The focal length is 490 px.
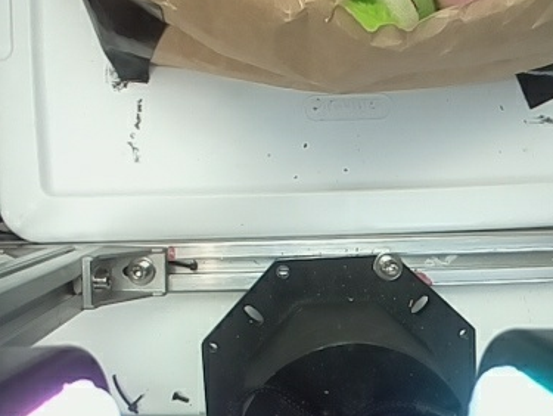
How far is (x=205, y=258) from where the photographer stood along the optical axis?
0.907 ft

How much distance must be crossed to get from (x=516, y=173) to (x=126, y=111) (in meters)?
0.23

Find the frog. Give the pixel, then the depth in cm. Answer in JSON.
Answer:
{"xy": [390, 3], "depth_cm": 24.6}

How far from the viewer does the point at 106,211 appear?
27.7 cm

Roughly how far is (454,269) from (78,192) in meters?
0.22

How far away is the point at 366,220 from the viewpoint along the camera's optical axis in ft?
0.89

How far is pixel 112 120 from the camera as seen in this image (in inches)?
10.97

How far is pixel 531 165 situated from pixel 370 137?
92mm

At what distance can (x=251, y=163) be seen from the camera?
275mm

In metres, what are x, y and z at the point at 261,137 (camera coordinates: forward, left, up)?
(0.276, 0.008, 0.040)

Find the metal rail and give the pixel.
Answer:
(422,258)

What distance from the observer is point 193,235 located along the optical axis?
27.8 cm

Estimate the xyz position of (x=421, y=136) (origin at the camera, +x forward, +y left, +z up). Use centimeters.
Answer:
(27.3, -8.1, 4.0)

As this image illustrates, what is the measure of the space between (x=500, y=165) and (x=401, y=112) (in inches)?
2.49

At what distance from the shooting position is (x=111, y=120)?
0.915ft

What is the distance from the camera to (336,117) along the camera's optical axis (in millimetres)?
275
